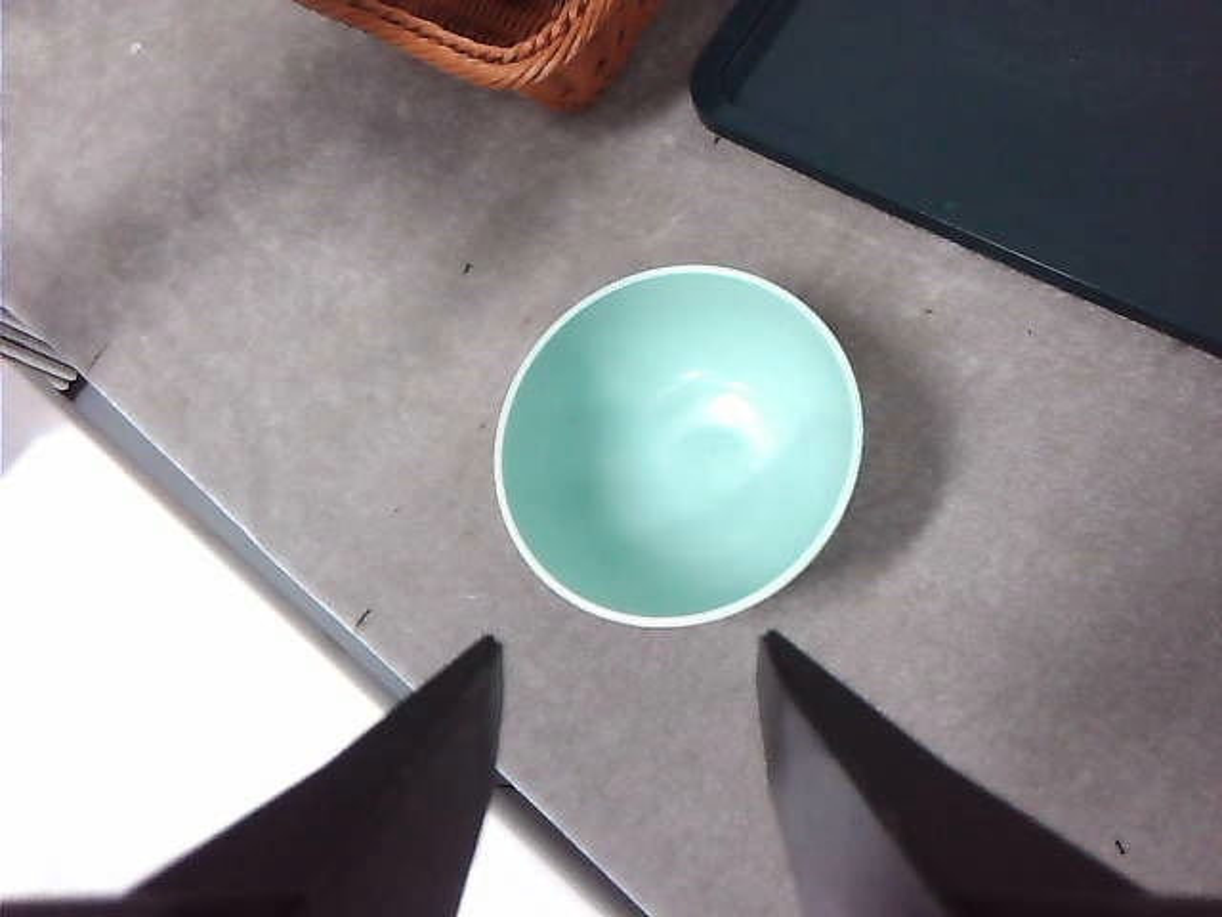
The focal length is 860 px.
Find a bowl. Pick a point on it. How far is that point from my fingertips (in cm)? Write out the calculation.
Where the fingertips would meet: pixel (633, 662), depth ≈ 12.3 cm
Bowl: pixel (678, 446), depth ≈ 32.9 cm
Ahead = object depth − fingertip depth = 32.9 − 12.3 = 20.6 cm
Right of the fingertips ≈ 1.9 cm
Down from the fingertips ≈ -3.4 cm
Distance = √(ahead² + right² + down²) = √(20.6² + 1.9² + (-3.4)²) = 21.0 cm
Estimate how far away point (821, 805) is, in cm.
9.2
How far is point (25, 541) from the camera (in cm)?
42.4
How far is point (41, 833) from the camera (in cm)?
37.0
